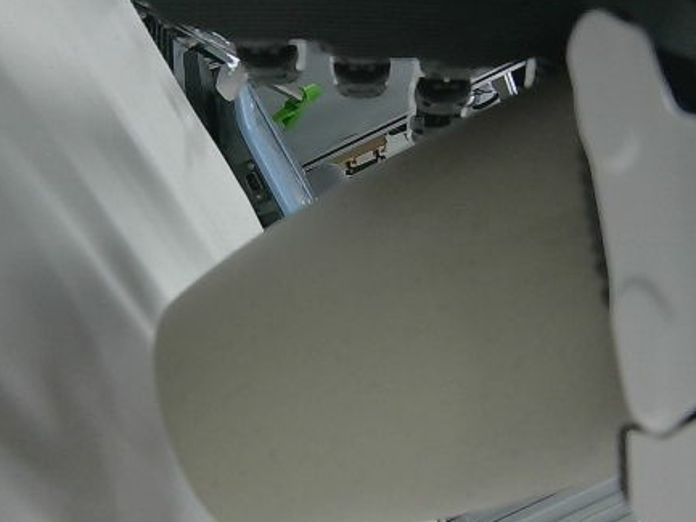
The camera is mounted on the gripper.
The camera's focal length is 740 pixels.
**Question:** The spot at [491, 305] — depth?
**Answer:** Close to 104 mm.

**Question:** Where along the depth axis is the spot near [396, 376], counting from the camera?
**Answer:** Somewhere near 109 mm.

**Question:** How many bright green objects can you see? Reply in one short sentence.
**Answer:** I can see one bright green object.

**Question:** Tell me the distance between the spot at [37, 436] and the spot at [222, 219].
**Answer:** roughly 246 mm

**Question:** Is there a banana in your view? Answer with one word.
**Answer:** No

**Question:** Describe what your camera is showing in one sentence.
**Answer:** A large, smooth beige object with a rounded end fills most of the view, with a pale surface on the left, light grey gripper parts on the right, and a small bright green item in the background near a light blue bar.

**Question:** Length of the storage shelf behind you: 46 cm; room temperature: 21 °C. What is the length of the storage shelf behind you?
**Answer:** 46 cm

